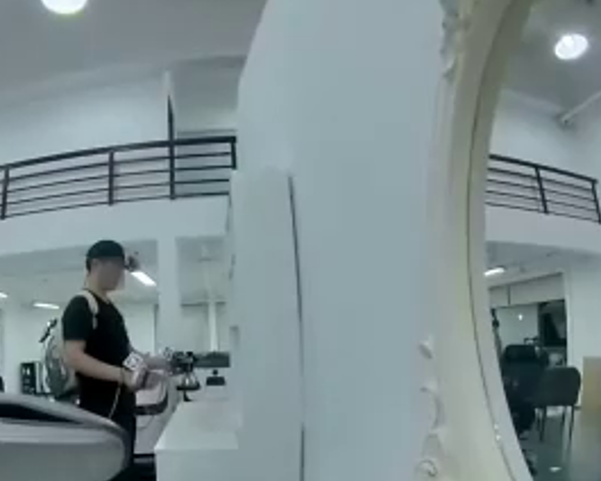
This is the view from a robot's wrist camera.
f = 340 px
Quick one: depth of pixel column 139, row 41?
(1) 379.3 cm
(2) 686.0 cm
1

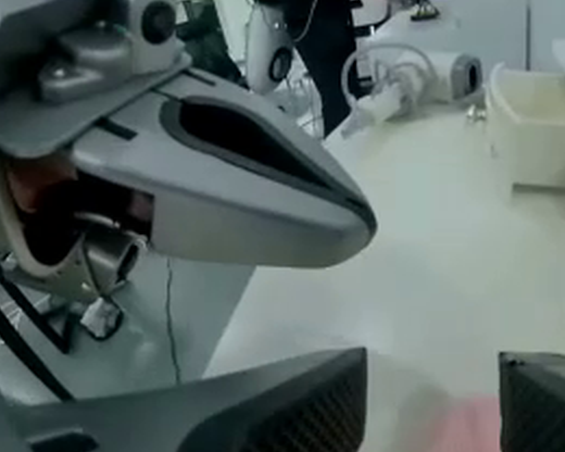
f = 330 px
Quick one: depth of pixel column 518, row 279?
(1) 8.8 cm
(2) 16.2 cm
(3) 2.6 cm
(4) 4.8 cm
2

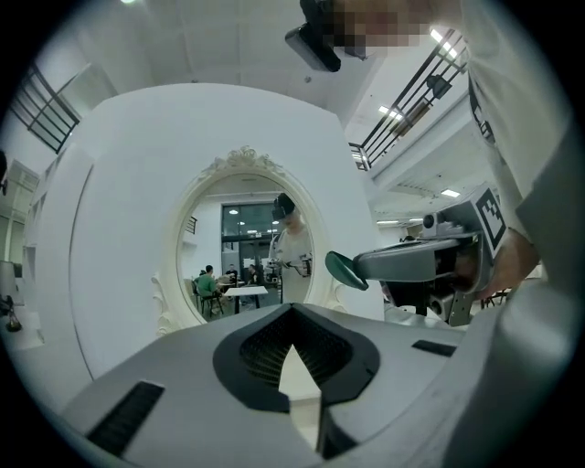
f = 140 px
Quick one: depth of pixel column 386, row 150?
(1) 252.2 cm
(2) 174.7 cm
1

